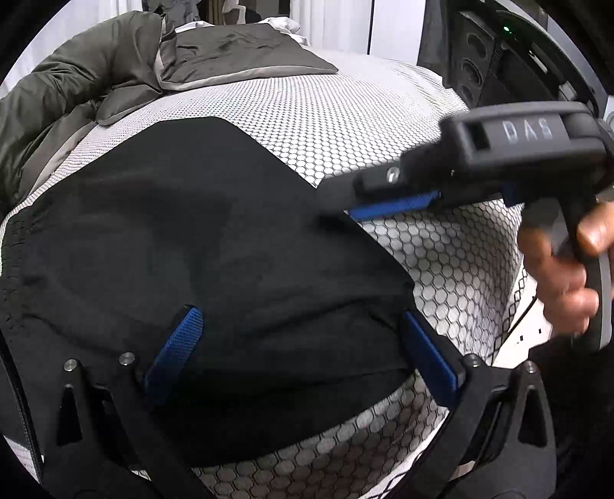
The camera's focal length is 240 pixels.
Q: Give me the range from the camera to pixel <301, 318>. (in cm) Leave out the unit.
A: 11.4
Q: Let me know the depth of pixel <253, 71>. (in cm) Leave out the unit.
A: 43.8
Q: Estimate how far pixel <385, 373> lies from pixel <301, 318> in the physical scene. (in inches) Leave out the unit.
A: 2.0
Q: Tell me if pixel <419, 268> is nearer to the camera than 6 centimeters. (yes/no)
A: No.
